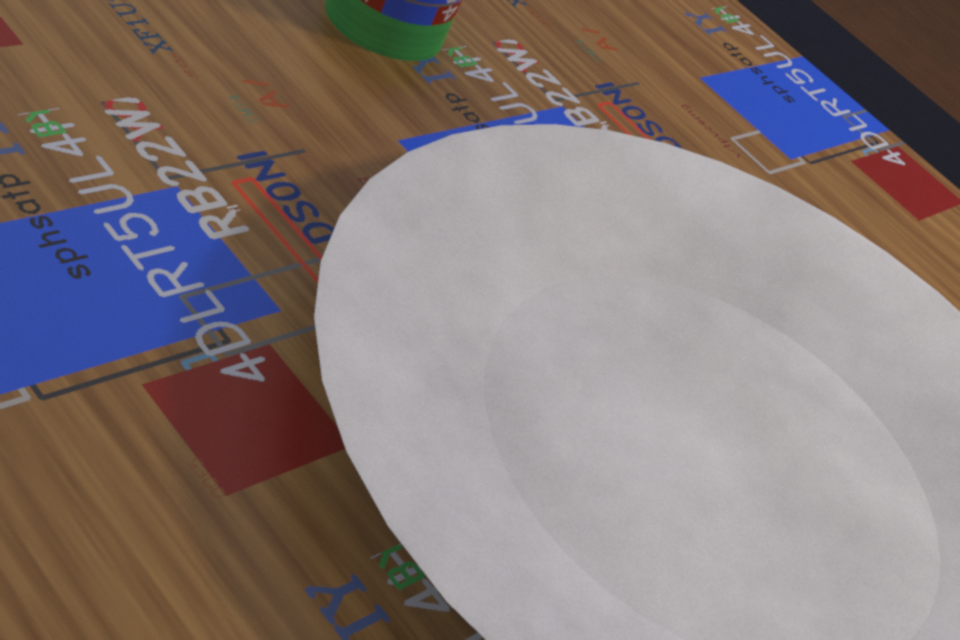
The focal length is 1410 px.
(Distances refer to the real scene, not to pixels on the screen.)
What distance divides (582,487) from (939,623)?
104 mm

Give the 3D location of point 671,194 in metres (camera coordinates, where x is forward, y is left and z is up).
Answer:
(0.459, -0.062, 0.041)

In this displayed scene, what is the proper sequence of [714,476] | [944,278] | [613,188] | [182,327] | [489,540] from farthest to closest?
1. [944,278]
2. [613,188]
3. [714,476]
4. [182,327]
5. [489,540]

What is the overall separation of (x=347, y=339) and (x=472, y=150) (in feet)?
0.334

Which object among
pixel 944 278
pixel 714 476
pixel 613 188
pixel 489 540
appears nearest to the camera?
pixel 489 540

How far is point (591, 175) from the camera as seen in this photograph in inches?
17.64

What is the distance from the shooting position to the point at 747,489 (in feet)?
1.265

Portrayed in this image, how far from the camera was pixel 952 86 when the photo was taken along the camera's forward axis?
8.899 feet

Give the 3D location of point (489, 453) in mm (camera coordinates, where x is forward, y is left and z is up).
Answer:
(356, -2, -34)

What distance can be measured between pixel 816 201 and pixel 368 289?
0.739 feet

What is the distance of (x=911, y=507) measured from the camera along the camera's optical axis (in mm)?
407

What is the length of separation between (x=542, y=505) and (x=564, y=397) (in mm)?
42

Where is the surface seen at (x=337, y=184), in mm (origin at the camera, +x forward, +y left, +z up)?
(421, 43, 40)

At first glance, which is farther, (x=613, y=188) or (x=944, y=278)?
(x=944, y=278)

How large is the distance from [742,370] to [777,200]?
0.077m

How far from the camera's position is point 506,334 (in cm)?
39.4

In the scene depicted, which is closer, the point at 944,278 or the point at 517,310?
the point at 517,310

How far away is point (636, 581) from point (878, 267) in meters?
0.175

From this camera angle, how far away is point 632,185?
0.454 m

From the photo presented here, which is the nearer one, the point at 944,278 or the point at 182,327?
the point at 182,327

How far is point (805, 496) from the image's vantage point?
1.289 ft

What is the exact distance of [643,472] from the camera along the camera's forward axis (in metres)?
0.374

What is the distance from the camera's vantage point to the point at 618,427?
384 mm
